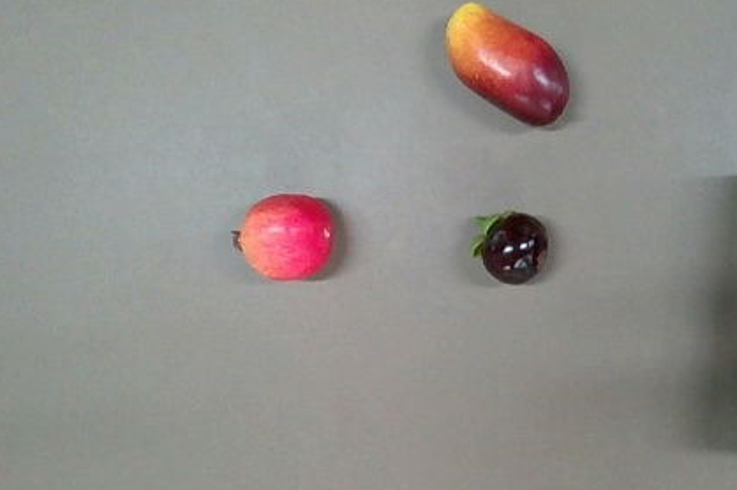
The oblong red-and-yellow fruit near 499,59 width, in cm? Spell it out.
Six centimetres
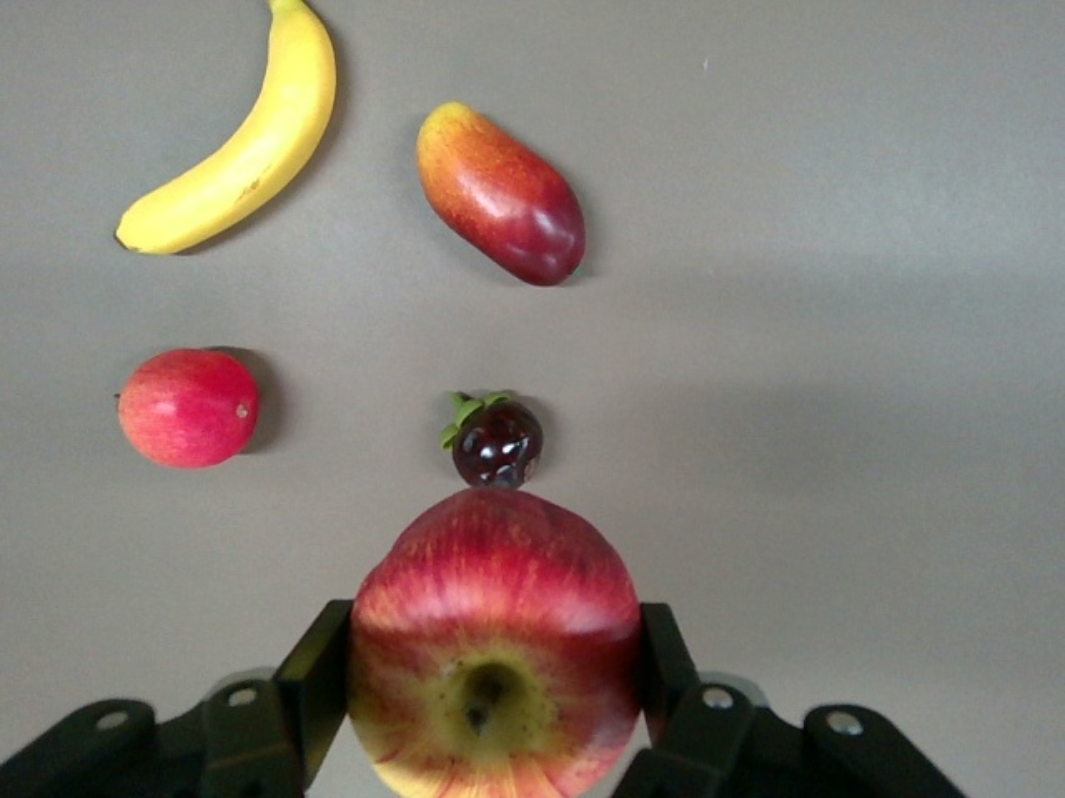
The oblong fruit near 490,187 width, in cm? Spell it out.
Six centimetres
